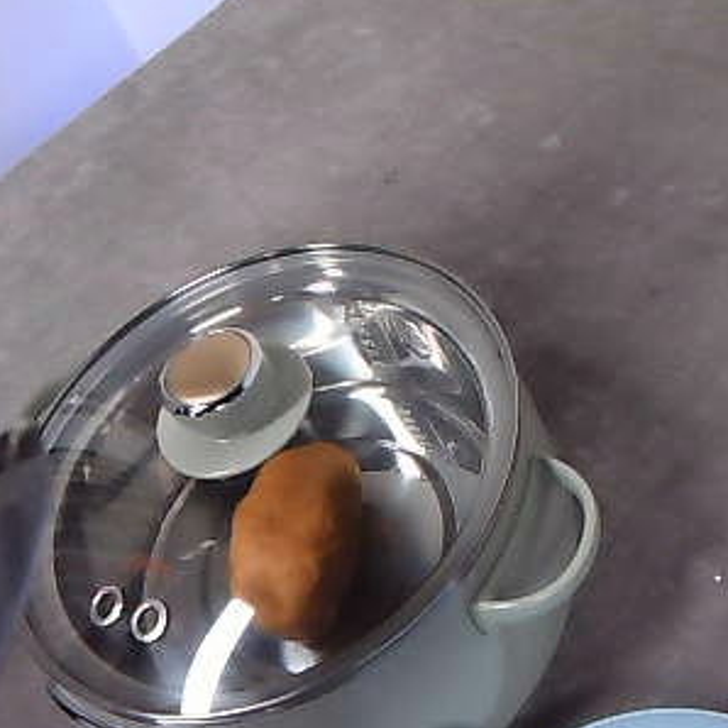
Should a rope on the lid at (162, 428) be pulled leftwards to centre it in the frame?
no

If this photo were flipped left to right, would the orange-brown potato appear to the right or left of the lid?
left

